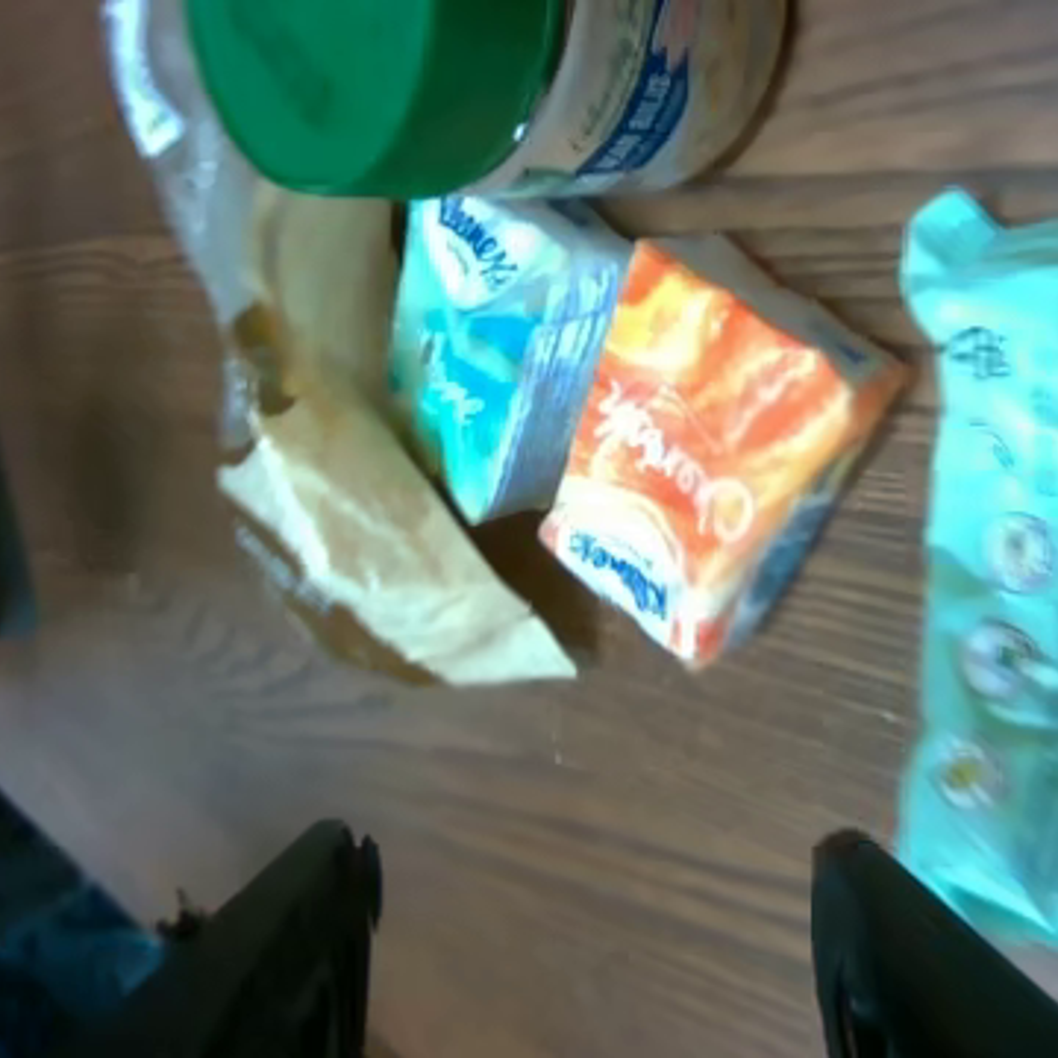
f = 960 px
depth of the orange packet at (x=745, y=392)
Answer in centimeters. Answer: Roughly 17.0 cm
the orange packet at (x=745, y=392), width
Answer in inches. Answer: Roughly 2.1 in
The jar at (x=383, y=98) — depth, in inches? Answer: Roughly 5.1 in
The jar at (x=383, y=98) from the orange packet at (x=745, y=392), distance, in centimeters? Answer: Roughly 7.6 cm
